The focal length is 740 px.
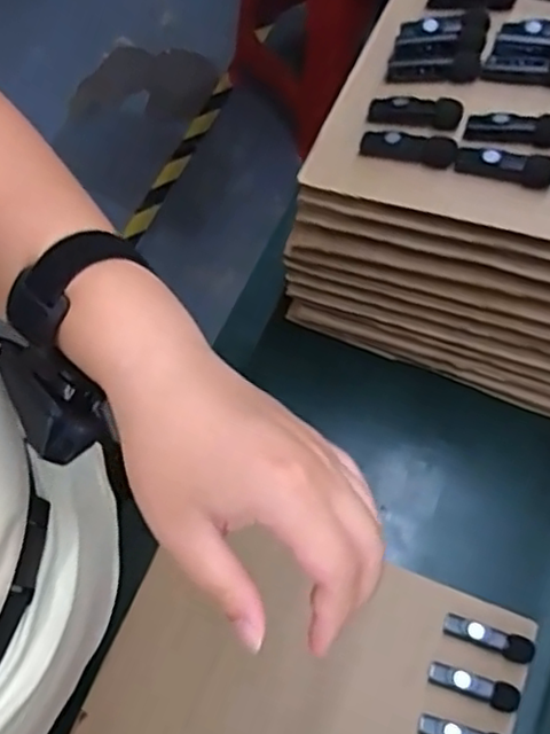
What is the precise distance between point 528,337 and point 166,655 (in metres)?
0.37

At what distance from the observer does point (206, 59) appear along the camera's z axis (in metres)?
1.87

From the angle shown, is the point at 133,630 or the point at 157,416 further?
the point at 133,630

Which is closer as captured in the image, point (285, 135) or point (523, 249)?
point (523, 249)

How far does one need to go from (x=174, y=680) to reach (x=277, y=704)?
0.08 m

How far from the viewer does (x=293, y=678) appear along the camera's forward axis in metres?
0.55

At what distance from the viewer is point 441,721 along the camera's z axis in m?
0.53

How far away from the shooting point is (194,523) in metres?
0.28

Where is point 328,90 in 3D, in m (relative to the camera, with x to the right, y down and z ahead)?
(0.103, -0.545, 1.515)

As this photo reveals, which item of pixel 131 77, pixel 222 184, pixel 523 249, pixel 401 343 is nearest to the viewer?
pixel 523 249

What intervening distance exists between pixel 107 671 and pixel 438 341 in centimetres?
37.4

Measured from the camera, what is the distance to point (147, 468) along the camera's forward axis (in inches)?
11.43

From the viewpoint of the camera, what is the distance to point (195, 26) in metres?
1.91

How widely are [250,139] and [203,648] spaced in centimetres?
139.0

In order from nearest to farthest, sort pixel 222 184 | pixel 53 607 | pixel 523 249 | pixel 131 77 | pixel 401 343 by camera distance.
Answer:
pixel 53 607 < pixel 523 249 < pixel 401 343 < pixel 222 184 < pixel 131 77

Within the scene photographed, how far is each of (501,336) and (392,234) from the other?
12.4cm

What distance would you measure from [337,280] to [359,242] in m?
0.05

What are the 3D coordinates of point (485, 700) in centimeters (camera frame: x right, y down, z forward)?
(15.3, 24.2, 53.5)

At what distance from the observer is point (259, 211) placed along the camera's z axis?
1651 mm

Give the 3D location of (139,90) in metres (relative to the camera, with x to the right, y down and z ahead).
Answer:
(-0.339, -0.685, 1.876)

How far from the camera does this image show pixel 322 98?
1546 millimetres

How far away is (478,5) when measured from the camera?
594 mm

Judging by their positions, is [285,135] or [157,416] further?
[285,135]
